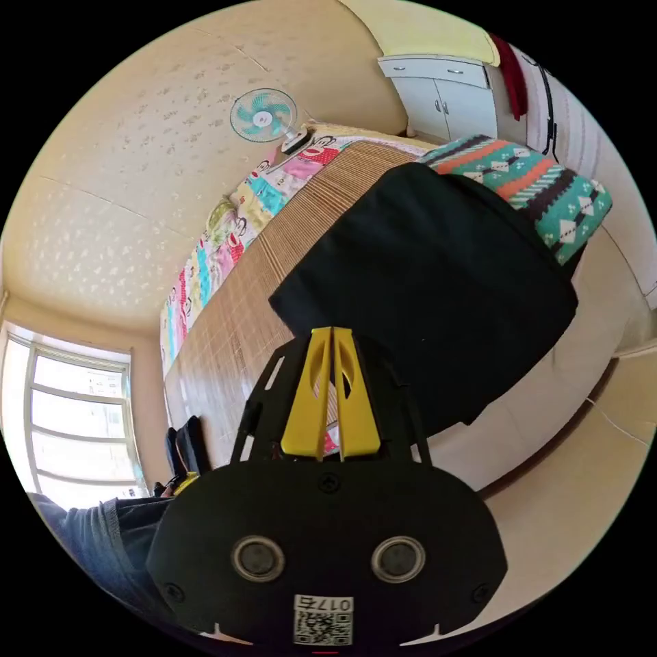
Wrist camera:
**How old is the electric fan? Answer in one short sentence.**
I can't tell the fan's age from the photo.

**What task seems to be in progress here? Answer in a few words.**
Folding or arranging dark fabric

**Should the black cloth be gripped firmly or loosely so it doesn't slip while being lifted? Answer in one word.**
Firmly

**Quick one: depth of the mat seen at (x=246, y=321)? Answer in a sentence.**
Along the camera's viewing axis, the mat seen at (x=246, y=321) is 25.1 inches out.

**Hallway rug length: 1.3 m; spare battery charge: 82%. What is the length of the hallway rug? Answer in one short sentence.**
The hallway rug is 1.3 m long.

